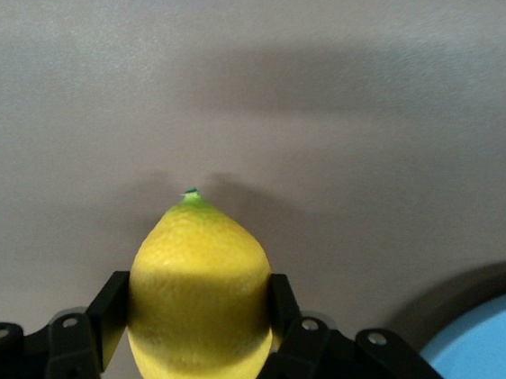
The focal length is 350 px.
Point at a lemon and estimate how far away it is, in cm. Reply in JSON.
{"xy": [202, 270], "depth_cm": 13.7}
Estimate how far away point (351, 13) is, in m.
0.16
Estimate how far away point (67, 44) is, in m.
0.17
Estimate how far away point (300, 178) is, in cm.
18.6
